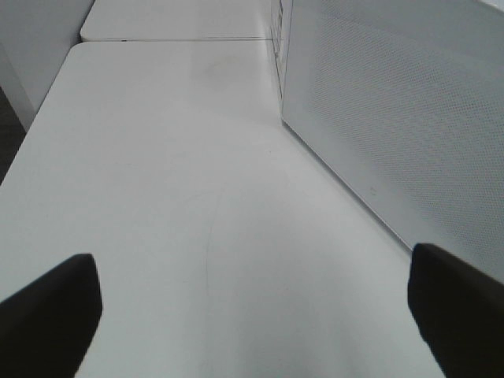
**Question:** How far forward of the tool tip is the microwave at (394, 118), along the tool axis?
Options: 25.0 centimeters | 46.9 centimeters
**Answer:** 25.0 centimeters

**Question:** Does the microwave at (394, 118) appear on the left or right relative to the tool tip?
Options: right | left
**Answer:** right

